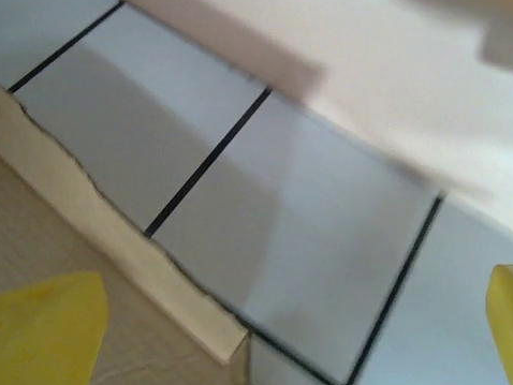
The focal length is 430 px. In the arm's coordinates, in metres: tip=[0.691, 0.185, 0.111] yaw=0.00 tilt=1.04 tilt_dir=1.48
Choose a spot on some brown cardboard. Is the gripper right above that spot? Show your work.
Brown cardboard: pixel (26, 219)
Going straight down, the gripper lands at: (262, 340)
Gap right in the image ≈ -0.100 m
Gap up in the image ≈ 0.045 m
Image right, in the arm's axes = (cos(yaw), sin(yaw)) = (cos(0.00), sin(0.00)) = (1.000, 0.000)
Image up, in the arm's axes = (-sin(yaw), cos(yaw)) = (0.000, 1.000)
Move = gap right × image right + gap up × image up = -0.100 × (1.000, 0.000) + 0.045 × (0.000, 1.000) = (-0.100, 0.045) m
Goal = tip + move = (0.691, 0.185) + (-0.100, 0.045) = (0.591, 0.230) m
Length of the move = √((-0.100)² + 0.045²) = 0.110 m
Lined up (within 0.02 m)? 0.110 ≥ 0.02, so no
